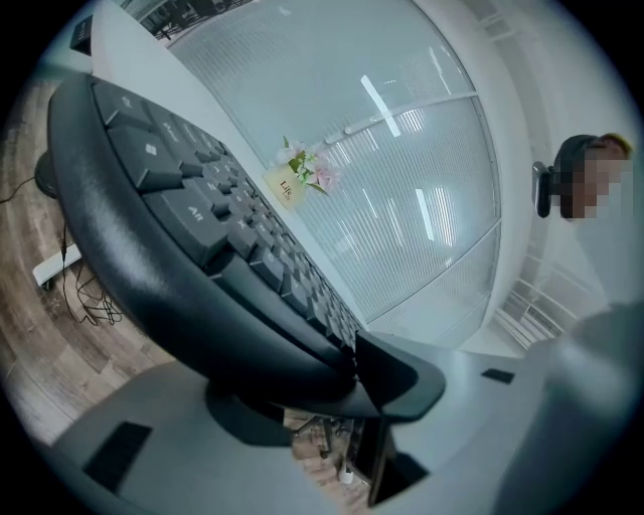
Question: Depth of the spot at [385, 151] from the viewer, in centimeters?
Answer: Roughly 58.5 centimeters

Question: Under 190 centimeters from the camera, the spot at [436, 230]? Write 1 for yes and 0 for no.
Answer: 1

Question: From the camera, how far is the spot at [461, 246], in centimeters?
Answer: Roughly 90.8 centimeters

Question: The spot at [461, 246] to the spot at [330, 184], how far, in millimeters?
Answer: Roughly 1165 millimeters

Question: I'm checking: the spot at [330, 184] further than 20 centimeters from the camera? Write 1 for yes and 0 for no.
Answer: 1

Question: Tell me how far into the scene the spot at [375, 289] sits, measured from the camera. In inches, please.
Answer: Roughly 35.7 inches

